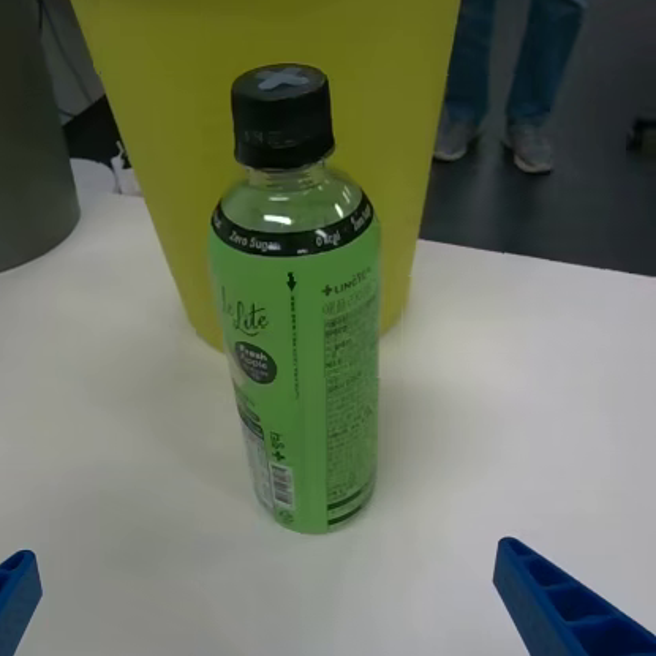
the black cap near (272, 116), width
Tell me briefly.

Around 29mm across.

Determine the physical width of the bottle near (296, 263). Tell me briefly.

I'd say 57mm.

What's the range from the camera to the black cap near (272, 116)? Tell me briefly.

It's roughly 178mm from the lens.

